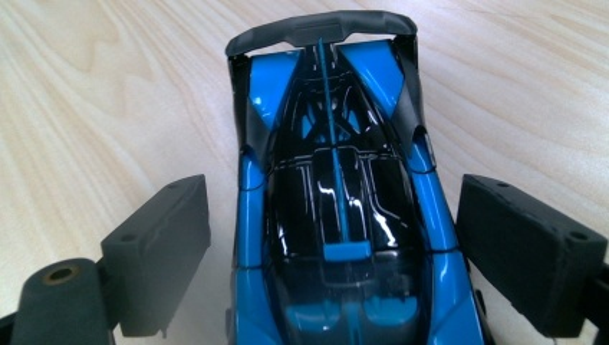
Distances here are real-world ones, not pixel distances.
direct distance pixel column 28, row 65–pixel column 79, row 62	30 millimeters
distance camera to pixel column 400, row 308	70 millimeters
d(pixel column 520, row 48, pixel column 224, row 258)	160 millimeters
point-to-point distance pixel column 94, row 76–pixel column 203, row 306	133 millimeters
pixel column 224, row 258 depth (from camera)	113 millimeters
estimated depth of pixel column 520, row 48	144 millimeters
